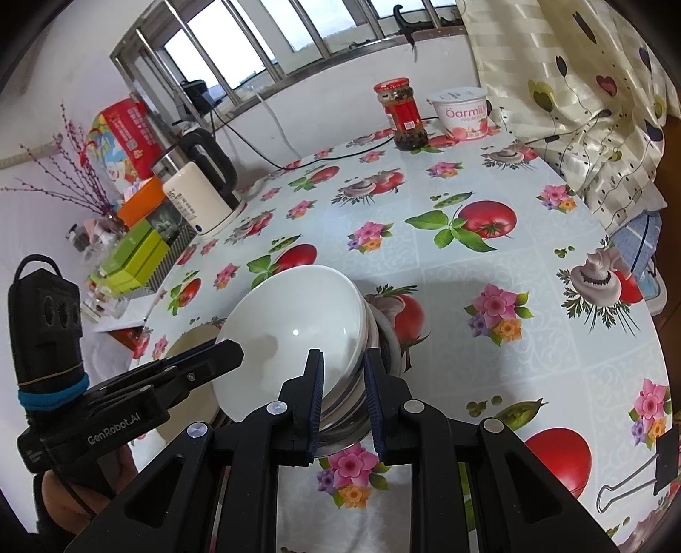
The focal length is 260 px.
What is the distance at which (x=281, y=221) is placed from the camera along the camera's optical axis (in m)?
0.44

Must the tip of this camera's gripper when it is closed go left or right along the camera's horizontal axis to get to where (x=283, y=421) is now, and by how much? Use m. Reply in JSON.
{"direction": "left", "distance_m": 0.019}

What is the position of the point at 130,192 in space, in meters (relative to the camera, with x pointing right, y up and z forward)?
(-0.645, 0.299, 0.569)

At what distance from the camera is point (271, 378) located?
17.8cm

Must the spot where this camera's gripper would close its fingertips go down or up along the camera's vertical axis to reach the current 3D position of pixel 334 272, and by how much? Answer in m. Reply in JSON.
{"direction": "up", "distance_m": 0.046}

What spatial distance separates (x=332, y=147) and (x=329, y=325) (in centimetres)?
56.7

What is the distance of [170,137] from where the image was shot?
63.2cm

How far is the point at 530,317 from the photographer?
16.9cm

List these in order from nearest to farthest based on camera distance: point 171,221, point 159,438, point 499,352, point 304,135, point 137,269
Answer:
point 499,352 → point 159,438 → point 137,269 → point 304,135 → point 171,221

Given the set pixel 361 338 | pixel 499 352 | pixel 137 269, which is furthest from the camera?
pixel 137 269

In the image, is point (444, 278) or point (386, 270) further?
point (386, 270)

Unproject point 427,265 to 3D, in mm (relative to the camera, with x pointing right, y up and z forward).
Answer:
(85, 23, 247)

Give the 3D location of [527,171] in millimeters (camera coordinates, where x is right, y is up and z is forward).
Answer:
(258, 163, 266)

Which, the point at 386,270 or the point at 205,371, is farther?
the point at 386,270

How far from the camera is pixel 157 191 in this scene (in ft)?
1.89

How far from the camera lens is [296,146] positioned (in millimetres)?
642

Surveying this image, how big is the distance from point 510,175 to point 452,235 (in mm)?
150

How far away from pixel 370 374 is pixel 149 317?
56.3 cm

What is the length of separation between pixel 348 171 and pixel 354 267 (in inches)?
10.60

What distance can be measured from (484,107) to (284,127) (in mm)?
503

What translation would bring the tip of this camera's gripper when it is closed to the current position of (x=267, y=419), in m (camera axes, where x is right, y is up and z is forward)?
(-0.024, -0.004, -0.057)

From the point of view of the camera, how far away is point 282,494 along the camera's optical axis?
0.16 metres

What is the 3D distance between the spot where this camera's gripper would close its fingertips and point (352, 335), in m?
0.03

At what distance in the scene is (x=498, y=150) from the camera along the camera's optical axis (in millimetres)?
322

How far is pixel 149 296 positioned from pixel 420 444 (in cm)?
72.1

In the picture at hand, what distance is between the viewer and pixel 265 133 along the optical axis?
616 millimetres

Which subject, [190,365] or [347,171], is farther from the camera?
[347,171]
